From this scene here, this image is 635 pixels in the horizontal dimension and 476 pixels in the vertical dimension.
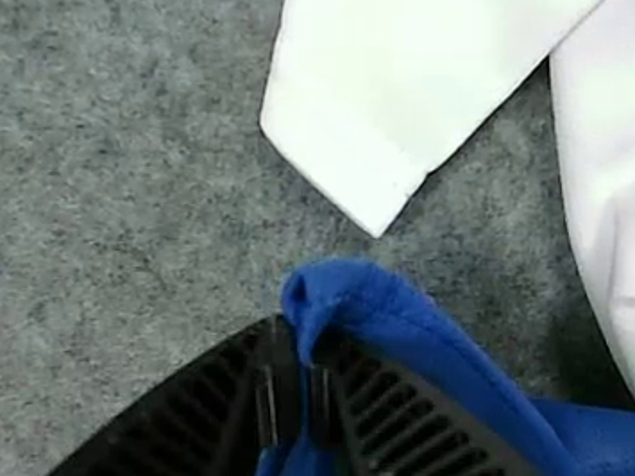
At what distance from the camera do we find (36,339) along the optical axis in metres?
0.177

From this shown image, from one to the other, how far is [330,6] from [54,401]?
0.337 ft

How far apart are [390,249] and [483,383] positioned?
0.042m

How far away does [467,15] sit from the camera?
0.153 m

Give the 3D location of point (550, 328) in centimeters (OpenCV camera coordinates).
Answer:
(5.0, 2.0, 17.6)

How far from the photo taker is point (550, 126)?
167mm

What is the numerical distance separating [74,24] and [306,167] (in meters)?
0.055

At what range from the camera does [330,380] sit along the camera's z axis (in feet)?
0.396

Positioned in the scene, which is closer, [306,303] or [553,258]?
[306,303]

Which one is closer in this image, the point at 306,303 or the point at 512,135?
the point at 306,303

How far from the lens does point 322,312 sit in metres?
0.130

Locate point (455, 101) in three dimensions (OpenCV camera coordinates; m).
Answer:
(0.027, -0.027, 0.157)

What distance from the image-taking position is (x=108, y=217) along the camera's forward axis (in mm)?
171

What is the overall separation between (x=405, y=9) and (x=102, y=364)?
0.098 metres

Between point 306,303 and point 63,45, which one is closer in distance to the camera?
point 306,303

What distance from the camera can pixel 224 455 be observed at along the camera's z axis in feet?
0.330

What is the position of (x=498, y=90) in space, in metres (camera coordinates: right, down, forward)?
(0.035, -0.029, 0.156)

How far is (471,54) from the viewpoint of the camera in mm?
154

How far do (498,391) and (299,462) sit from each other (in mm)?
36

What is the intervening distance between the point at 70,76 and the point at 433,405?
10.3 centimetres

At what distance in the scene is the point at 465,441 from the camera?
10.1 cm
